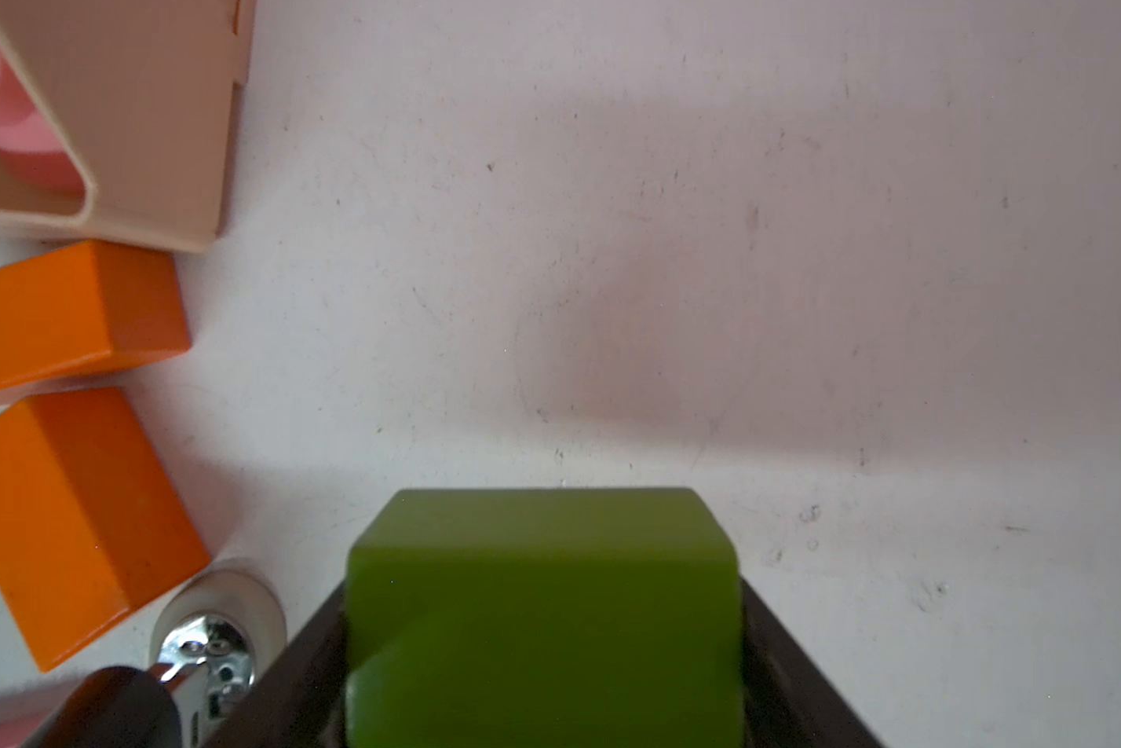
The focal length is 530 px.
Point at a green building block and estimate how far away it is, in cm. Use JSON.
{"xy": [544, 612], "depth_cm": 7.9}
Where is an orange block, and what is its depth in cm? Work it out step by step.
Pixel: (78, 524)
Opposite edges: (14, 405), (126, 616)
Span in pixels = √((126 - 14)² + (616 - 405)²) = 239 px
Actual span ≈ 5.8 cm
Distance from the camera = focal length · actual span / span in pixels = 530 · 5.8 / 239 = 12.9 cm
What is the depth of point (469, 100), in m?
0.168
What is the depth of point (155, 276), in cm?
15.7
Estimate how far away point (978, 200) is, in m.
0.162
